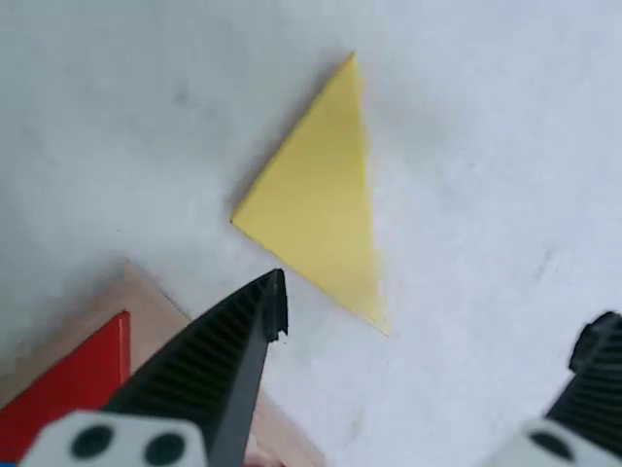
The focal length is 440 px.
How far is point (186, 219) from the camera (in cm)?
16.3
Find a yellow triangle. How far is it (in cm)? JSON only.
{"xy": [305, 208], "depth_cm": 16.2}
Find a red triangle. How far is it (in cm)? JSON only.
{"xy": [85, 378], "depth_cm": 17.4}
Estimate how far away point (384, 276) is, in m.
0.17
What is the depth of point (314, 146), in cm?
15.6
